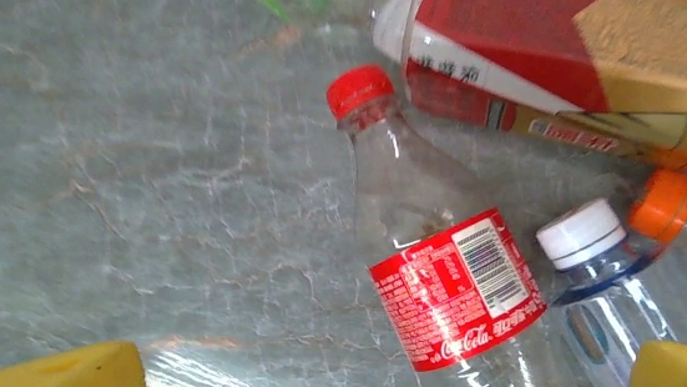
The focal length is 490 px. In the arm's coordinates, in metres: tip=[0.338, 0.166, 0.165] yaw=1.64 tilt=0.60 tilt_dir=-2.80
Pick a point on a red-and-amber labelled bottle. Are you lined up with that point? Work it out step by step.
Red-and-amber labelled bottle: pixel (580, 60)
Going straight down, the gripper lands at: (431, 304)
Offset right in the image ≈ 0.055 m
Offset up in the image ≈ 0.087 m
Image right, in the arm's axes = (cos(yaw), sin(yaw)) = (cos(1.64), sin(1.64)) = (-0.069, 0.998)
Image up, in the arm's axes = (-sin(yaw), cos(yaw)) = (-0.998, -0.069)
Move = offset right × image right + offset up × image up = 0.055 × (-0.069, 0.998) + 0.087 × (-0.998, -0.069) = (-0.091, 0.049) m
Target = tip + move = (0.338, 0.166) + (-0.091, 0.049) = (0.247, 0.215) m
Length of the move = √((-0.091)² + 0.049²) = 0.103 m
Lined up (within 0.02 m)? 0.103 ≥ 0.02, so no
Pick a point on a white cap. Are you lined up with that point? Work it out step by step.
White cap: pixel (591, 247)
Going straight down, the gripper lands at: (431, 304)
Offset right in the image ≈ 0.061 m
Offset up in the image ≈ 0.021 m
Image right, in the arm's axes = (cos(yaw), sin(yaw)) = (cos(1.64), sin(1.64)) = (-0.069, 0.998)
Image up, in the arm's axes = (-sin(yaw), cos(yaw)) = (-0.998, -0.069)
Move = offset right × image right + offset up × image up = 0.061 × (-0.069, 0.998) + 0.021 × (-0.998, -0.069) = (-0.025, 0.059) m
Target = tip + move = (0.338, 0.166) + (-0.025, 0.059) = (0.313, 0.225) m
Length of the move = √((-0.025)² + 0.059²) = 0.064 m
Lined up (within 0.02 m)? 0.064 ≥ 0.02, so no
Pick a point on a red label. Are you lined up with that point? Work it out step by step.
Red label: pixel (455, 291)
Going straight down, the gripper lands at: (431, 304)
Offset right in the image ≈ 0.008 m
Offset up in the image ≈ 0.005 m
Image right, in the arm's axes = (cos(yaw), sin(yaw)) = (cos(1.64), sin(1.64)) = (-0.069, 0.998)
Image up, in the arm's axes = (-sin(yaw), cos(yaw)) = (-0.998, -0.069)
Move = offset right × image right + offset up × image up = 0.008 × (-0.069, 0.998) + 0.005 × (-0.998, -0.069) = (-0.006, 0.008) m
Target = tip + move = (0.338, 0.166) + (-0.006, 0.008) = (0.332, 0.174) m
Length of the move = √((-0.006)² + 0.008²) = 0.010 m
Lined up (within 0.02 m)? 0.010 < 0.02, so yes
